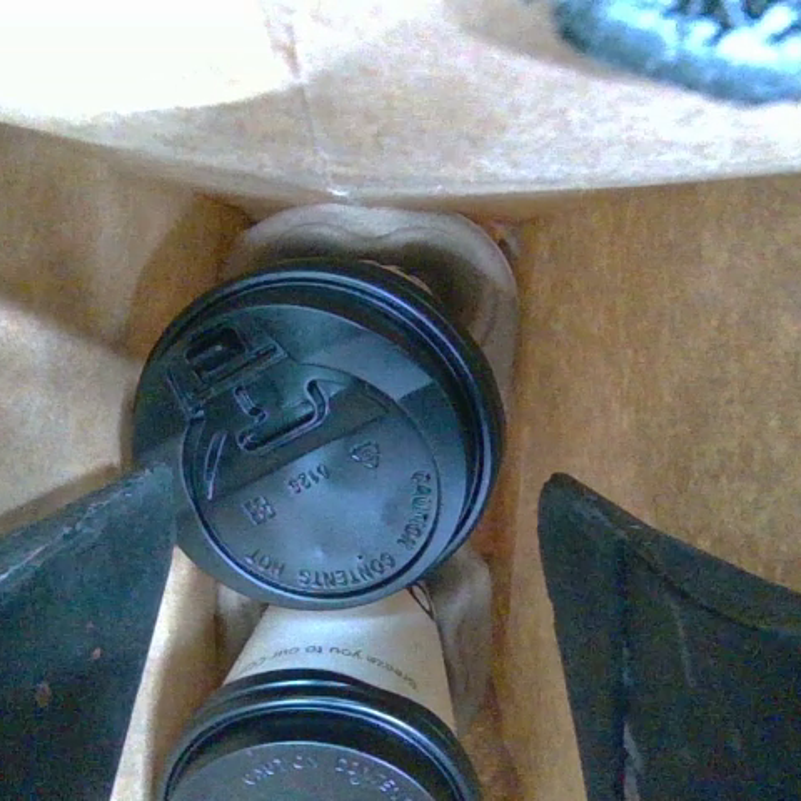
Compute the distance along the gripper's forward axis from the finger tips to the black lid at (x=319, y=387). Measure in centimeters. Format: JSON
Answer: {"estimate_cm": 2.0}
